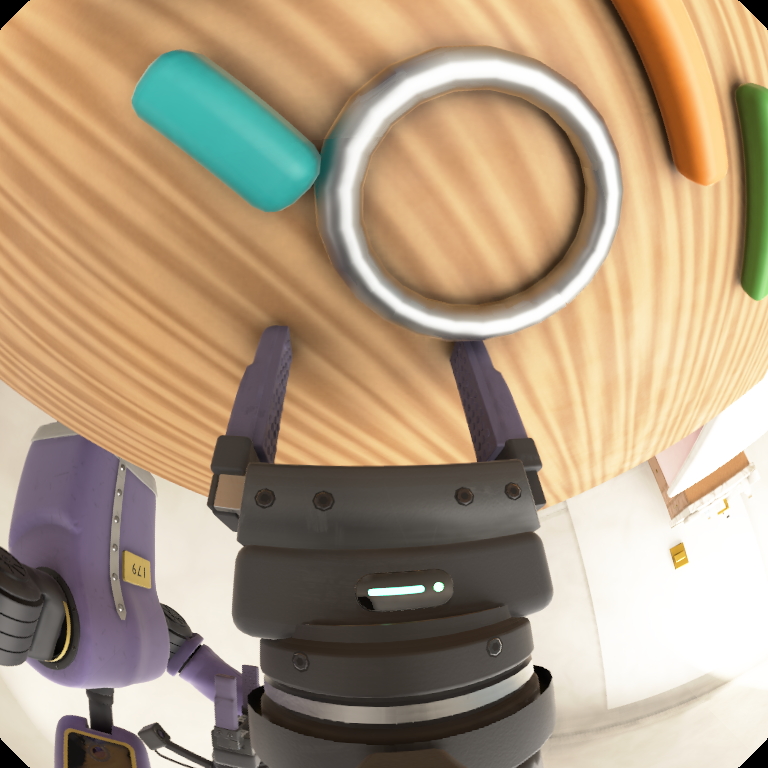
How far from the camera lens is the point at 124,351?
11.8cm

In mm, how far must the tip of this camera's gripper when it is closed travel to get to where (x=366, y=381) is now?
24

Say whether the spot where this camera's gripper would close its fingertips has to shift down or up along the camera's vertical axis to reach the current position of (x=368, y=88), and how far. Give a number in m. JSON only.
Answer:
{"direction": "up", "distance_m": 0.054}

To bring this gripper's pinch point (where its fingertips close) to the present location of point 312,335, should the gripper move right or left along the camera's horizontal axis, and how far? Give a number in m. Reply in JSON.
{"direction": "left", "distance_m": 0.025}

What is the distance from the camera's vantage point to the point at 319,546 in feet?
0.186

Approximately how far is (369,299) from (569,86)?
91 millimetres

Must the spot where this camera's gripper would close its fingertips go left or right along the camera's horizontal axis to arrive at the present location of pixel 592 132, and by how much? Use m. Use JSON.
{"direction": "right", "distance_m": 0.063}

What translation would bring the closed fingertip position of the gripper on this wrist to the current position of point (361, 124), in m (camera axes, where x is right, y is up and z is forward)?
(-0.001, 0.046, -0.071)

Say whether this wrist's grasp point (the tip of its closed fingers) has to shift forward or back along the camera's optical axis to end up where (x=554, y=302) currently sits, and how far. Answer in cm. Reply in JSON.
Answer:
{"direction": "back", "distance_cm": 2.8}

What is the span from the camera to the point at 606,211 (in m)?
0.074

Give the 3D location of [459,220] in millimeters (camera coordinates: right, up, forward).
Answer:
(25, 53, 91)

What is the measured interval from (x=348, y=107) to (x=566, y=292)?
0.304 feet

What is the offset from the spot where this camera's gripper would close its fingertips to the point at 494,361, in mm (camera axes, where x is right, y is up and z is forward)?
(56, -6, 13)

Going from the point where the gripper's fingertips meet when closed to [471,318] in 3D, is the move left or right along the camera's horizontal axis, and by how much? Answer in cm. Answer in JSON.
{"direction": "right", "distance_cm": 3.6}

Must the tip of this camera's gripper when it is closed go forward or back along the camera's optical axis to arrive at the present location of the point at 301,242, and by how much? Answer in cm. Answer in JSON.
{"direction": "back", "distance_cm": 3.5}

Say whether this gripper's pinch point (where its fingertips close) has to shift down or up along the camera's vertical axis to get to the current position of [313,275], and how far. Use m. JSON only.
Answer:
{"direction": "up", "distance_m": 0.021}

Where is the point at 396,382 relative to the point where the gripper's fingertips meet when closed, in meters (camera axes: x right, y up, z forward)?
(0.010, -0.016, 0.019)

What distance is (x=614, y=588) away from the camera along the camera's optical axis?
206.0 centimetres

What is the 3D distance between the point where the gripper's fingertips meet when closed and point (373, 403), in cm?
4.1

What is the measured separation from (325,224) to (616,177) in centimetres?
9.2
